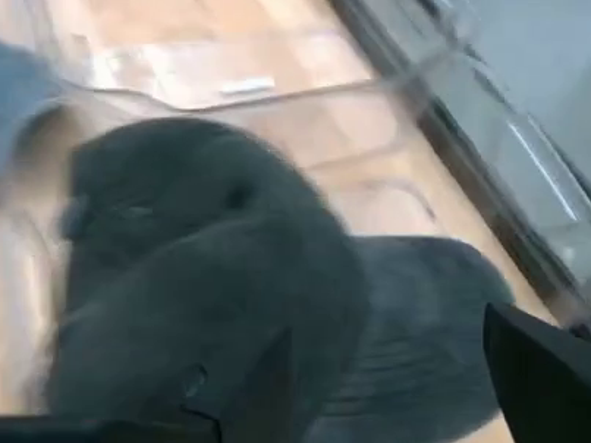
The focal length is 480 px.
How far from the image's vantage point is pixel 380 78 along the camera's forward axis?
1.321 ft

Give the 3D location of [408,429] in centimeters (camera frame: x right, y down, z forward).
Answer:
(4.2, 7.8, 17.0)

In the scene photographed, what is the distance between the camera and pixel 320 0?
0.462 metres

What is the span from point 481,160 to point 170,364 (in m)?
0.292

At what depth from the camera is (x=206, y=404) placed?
0.204 feet

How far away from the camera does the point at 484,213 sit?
342 millimetres

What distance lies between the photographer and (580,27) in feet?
6.476

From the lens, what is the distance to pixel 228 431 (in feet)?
0.205

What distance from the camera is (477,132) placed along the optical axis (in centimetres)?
36.3

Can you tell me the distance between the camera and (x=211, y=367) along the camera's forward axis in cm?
7.4

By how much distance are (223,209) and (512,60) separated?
193.3 centimetres

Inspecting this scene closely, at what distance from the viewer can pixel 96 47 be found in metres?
0.393

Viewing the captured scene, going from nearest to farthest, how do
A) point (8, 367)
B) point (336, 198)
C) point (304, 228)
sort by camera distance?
point (304, 228)
point (8, 367)
point (336, 198)

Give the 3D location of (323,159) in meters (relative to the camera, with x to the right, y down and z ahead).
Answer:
(0.022, -0.047, 0.362)

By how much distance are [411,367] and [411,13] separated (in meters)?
0.324

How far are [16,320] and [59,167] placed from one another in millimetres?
105

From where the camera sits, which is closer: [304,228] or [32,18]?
[304,228]

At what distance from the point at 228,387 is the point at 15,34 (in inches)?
16.43

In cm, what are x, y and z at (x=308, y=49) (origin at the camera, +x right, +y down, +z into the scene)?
(1.3, -15.2, 42.3)

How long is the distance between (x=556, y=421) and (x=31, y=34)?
0.441m

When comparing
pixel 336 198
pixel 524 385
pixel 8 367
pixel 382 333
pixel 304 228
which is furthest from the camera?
pixel 336 198

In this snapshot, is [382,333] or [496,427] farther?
[496,427]

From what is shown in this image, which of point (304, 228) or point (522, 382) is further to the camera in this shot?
point (304, 228)
